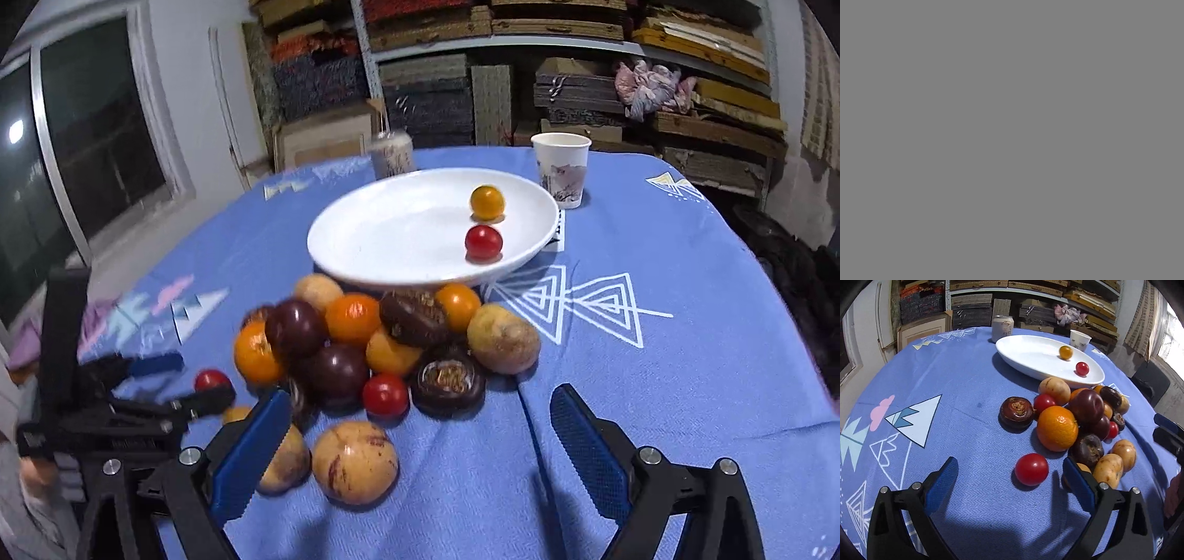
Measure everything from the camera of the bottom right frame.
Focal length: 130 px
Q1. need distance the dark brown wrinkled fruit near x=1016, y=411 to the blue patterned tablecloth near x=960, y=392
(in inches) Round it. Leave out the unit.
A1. 4

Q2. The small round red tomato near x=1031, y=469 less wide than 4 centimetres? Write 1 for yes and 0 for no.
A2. 1

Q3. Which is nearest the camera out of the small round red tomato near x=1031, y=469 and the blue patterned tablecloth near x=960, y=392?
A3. small round red tomato

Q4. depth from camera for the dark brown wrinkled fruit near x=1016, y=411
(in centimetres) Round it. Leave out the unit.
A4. 15

